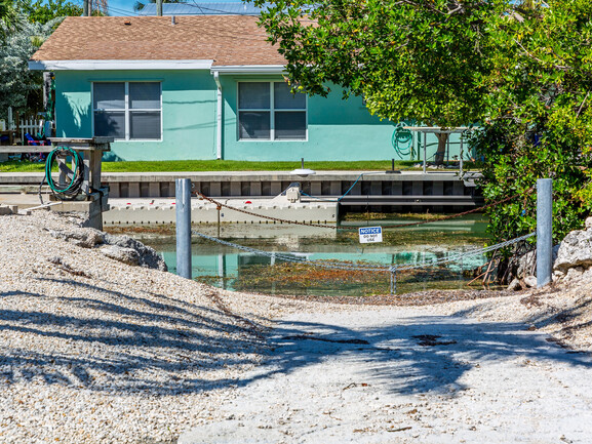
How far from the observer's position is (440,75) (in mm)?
12635

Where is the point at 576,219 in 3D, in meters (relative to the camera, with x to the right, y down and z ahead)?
(3.87, -0.03, 10.74)

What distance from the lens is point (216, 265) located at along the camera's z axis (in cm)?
1512

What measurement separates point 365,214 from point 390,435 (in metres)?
17.3

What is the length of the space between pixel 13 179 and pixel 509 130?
1324cm

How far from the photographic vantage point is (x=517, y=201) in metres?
11.3

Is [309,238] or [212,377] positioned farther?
[309,238]

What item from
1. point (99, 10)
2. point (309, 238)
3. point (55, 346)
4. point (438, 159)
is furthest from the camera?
point (99, 10)

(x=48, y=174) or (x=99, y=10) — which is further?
(x=99, y=10)

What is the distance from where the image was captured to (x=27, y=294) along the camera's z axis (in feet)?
21.9

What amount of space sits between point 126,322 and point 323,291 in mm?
6095

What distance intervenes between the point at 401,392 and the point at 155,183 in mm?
17351

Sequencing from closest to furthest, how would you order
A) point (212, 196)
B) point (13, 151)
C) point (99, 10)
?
point (13, 151) < point (212, 196) < point (99, 10)

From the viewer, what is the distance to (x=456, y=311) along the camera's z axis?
8833 mm

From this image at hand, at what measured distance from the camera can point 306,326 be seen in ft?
25.5

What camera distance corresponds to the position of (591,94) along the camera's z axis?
995cm

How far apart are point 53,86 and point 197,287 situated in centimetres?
1996

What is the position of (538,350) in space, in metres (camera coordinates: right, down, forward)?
(1.99, 1.06, 6.41)

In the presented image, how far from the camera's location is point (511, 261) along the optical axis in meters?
11.9

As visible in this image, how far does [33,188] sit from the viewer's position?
14.0 m

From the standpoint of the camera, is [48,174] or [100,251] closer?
[100,251]

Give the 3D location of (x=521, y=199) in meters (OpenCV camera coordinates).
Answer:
(3.27, -0.33, 11.27)

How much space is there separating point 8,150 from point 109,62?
454 inches
